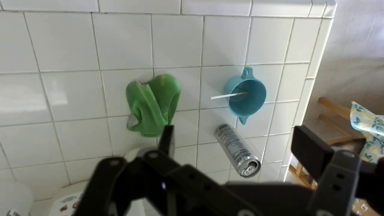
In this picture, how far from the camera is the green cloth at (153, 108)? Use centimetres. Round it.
Depth: 49 cm.
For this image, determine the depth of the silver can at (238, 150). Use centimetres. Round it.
The silver can at (238, 150) sits about 50 cm away.
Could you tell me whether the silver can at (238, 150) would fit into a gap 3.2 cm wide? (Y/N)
N
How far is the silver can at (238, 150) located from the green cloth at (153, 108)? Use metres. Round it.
0.22 m
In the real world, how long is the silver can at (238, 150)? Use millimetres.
About 156 mm.
